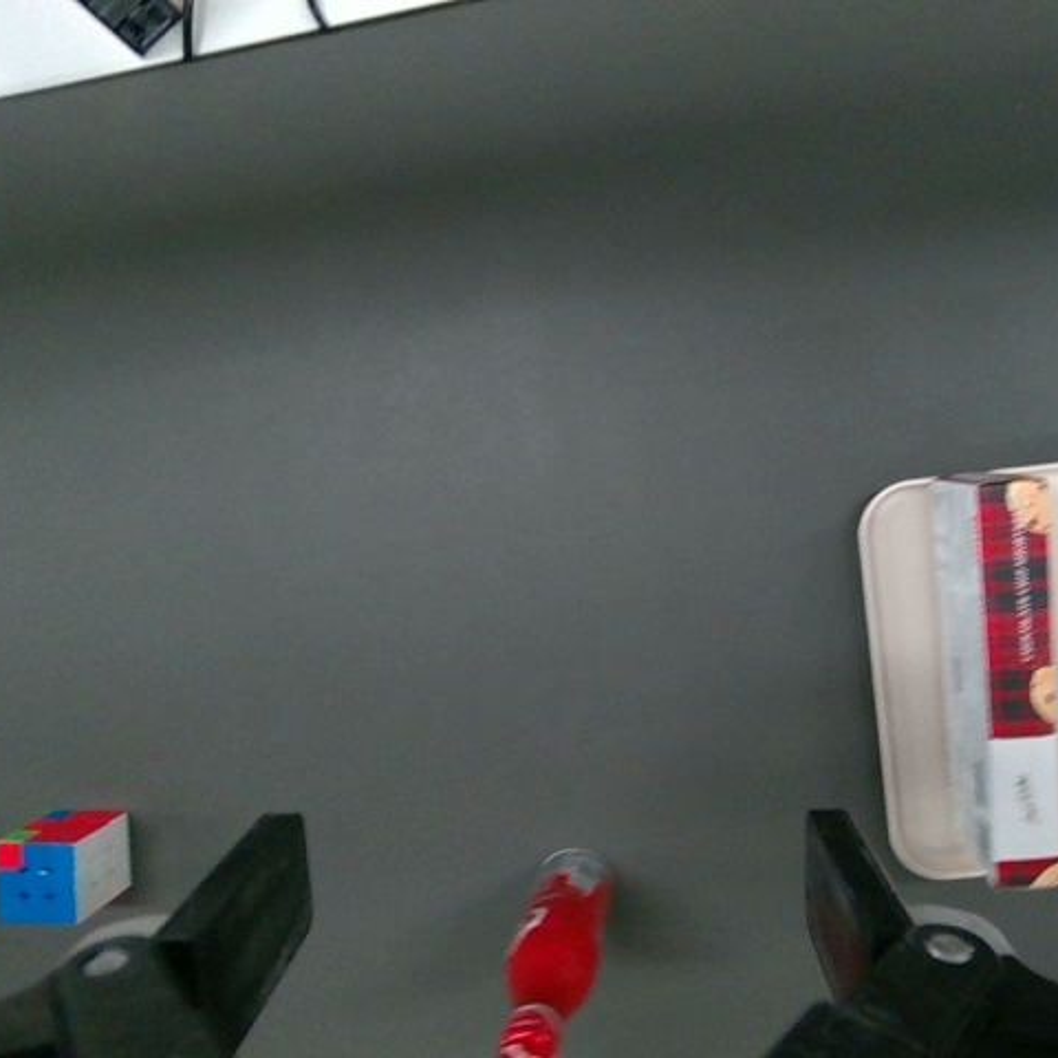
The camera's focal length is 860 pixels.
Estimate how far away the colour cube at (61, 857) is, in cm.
58.6
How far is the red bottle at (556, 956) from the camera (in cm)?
52.1
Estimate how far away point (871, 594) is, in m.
0.562
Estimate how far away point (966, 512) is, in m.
0.490
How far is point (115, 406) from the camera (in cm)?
59.9
